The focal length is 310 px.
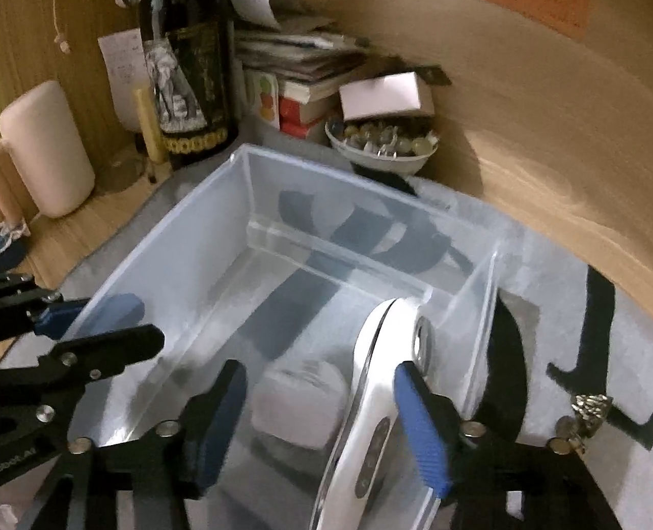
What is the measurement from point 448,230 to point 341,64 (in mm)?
179

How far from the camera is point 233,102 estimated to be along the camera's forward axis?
0.789 feet

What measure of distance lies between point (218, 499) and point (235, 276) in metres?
0.14

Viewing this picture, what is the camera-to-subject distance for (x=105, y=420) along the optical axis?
13.3 centimetres

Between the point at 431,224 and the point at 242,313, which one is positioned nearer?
the point at 431,224

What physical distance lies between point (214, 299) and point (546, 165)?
310 mm

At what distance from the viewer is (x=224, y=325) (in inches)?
7.02

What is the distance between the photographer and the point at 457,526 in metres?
0.04

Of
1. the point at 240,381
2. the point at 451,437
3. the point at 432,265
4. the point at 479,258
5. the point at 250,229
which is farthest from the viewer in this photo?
the point at 250,229

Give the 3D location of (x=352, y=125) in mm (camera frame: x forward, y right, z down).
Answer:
(259, 23, -124)

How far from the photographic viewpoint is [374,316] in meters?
0.15

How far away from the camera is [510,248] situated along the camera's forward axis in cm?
23.3

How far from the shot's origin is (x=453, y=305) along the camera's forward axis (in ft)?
0.57

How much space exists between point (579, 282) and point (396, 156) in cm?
19.8

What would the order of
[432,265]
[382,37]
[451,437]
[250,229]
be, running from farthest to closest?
1. [382,37]
2. [250,229]
3. [432,265]
4. [451,437]

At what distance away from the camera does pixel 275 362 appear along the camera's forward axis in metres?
0.17

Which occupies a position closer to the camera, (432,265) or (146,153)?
(432,265)

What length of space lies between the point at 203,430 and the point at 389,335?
0.10 m

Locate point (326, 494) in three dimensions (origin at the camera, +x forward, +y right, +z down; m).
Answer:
(0.110, 0.000, 0.098)

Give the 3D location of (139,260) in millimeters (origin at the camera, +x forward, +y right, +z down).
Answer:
(129, -87, -4)

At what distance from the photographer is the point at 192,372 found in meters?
0.16

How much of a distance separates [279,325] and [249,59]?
0.703 feet

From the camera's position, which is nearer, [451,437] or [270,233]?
[451,437]
